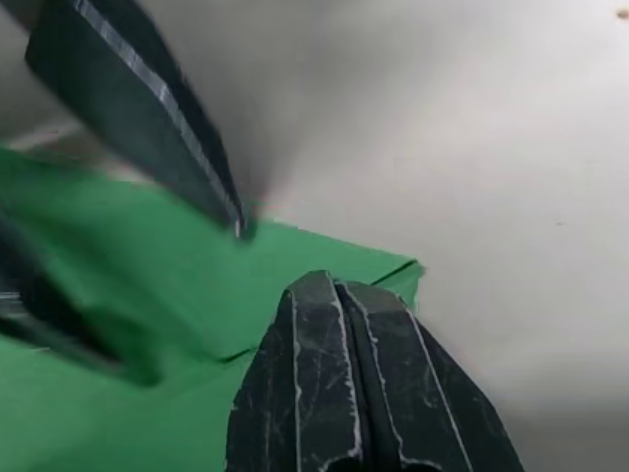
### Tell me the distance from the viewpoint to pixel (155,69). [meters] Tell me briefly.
Somewhere near 0.104 meters.

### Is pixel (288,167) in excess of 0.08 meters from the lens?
yes

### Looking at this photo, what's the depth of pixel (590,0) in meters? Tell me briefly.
About 0.162 meters from the camera.

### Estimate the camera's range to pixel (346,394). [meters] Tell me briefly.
0.064 meters, roughly.

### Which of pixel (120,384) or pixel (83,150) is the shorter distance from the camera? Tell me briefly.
Pixel (120,384), by the look of it.

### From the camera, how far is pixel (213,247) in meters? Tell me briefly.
Somewhere near 0.116 meters.

